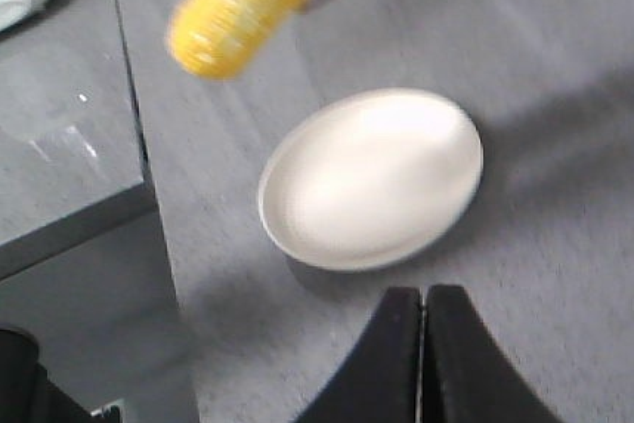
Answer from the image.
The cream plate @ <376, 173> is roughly 19.4 centimetres across.
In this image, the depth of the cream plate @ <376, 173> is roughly 64.3 centimetres.
